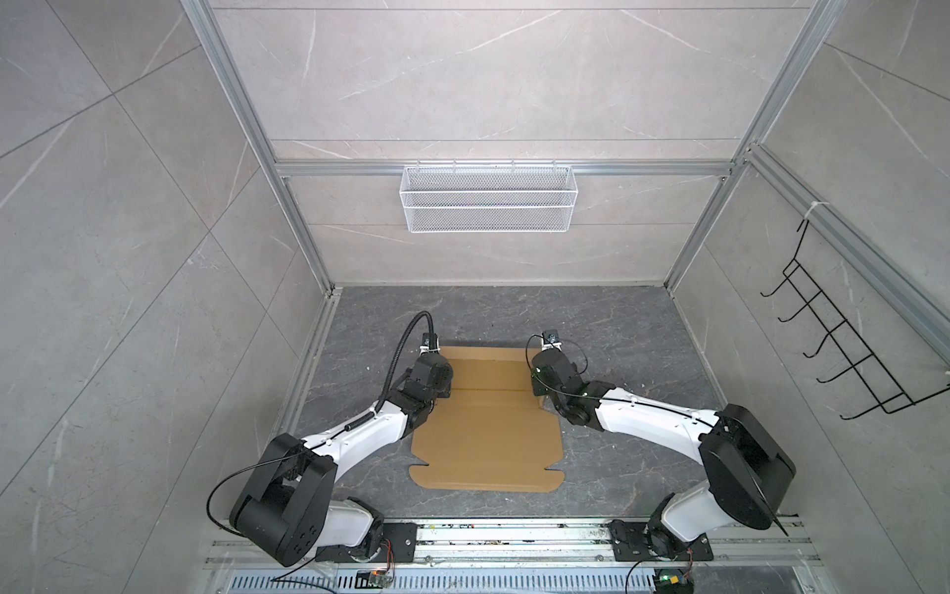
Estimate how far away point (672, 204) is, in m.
1.045
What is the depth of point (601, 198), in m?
1.029
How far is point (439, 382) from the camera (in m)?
0.710
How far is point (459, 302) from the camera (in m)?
1.189
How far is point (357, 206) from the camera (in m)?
1.045
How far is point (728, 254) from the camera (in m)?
1.005
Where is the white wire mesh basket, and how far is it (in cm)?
(430, 198), 91.9 cm
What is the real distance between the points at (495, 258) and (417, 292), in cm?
28.5
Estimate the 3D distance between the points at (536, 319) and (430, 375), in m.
0.542
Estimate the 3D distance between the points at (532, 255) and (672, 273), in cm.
49.0
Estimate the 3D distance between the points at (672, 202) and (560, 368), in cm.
68.8
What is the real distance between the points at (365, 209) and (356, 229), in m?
0.088
